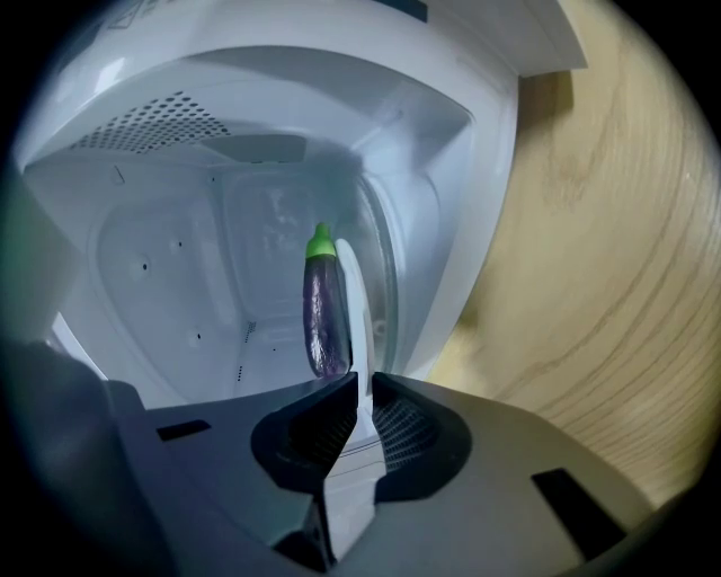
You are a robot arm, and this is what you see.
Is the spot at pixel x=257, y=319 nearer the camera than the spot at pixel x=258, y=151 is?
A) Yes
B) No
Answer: B
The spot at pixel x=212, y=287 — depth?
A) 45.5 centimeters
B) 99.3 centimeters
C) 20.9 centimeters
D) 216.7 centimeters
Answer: C
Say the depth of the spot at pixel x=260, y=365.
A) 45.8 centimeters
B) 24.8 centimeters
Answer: B
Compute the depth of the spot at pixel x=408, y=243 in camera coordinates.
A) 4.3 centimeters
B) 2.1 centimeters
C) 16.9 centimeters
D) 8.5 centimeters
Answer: D
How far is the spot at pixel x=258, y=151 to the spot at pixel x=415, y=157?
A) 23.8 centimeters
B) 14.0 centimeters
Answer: B
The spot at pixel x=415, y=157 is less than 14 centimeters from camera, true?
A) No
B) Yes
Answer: B
